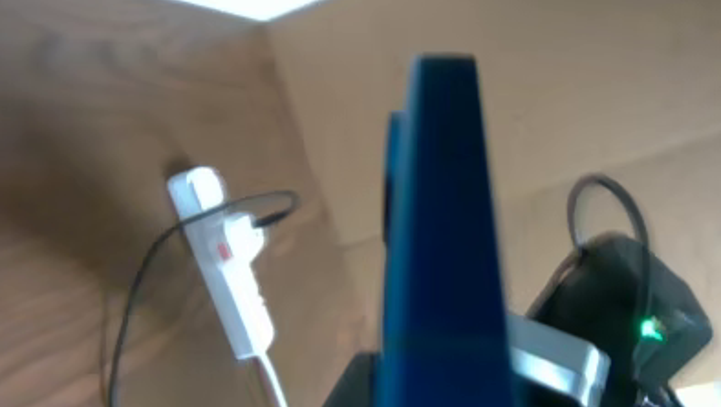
In this picture, how far from the camera is point x=341, y=176?
(1) 22 inches
(2) 40 inches
Answer: (2)
Is distance camera to point x=266, y=272 smaller than 20 inches?
(1) Yes
(2) No
Answer: (2)
Estimate the true distance between point x=341, y=176 and point x=96, y=297.
(1) 38 inches
(2) 14 inches
(3) 63 inches
(4) 23 inches
Answer: (4)
